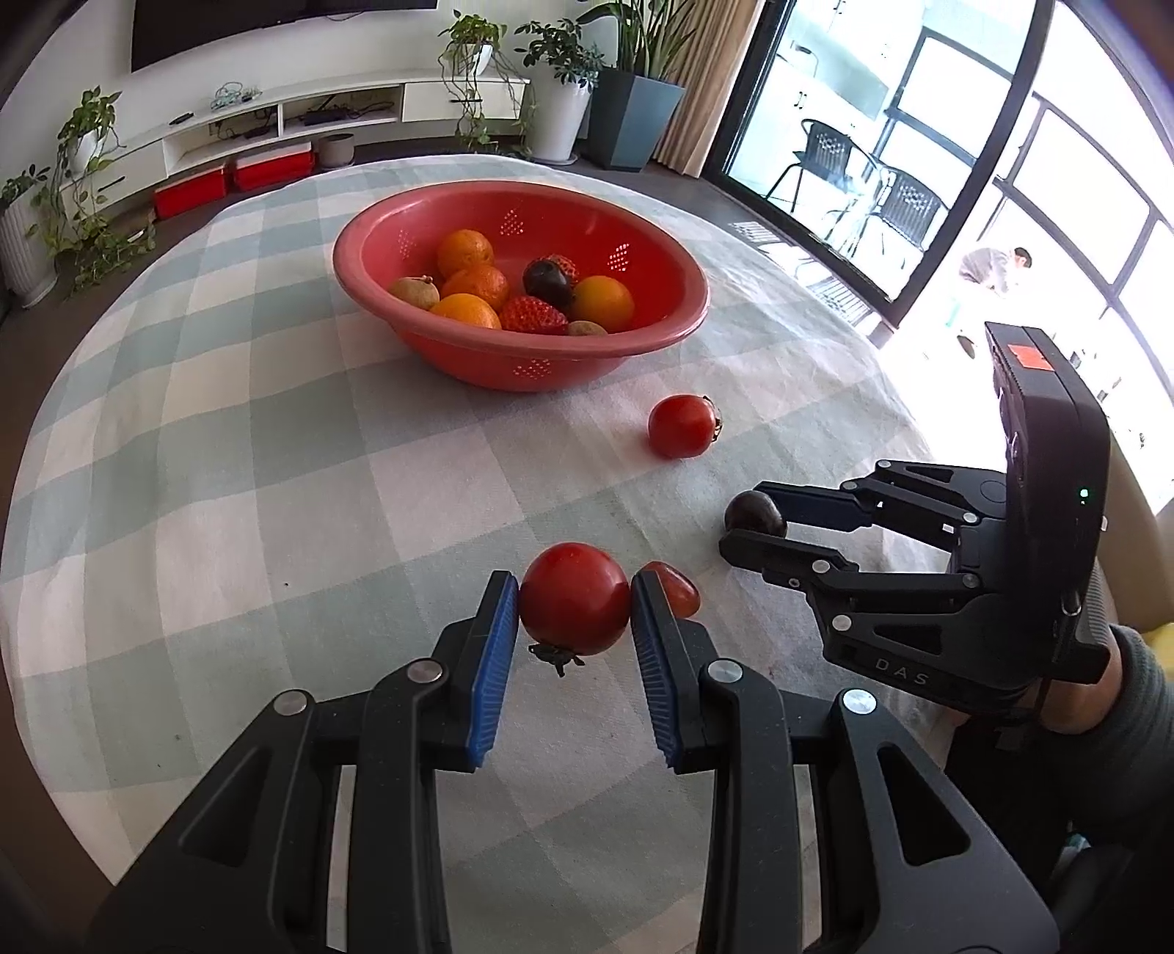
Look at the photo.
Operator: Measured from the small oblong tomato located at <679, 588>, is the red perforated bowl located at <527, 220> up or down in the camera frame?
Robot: Up.
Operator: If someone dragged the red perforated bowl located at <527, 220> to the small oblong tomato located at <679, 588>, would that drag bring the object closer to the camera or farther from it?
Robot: Closer.
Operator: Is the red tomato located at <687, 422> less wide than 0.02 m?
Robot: No.
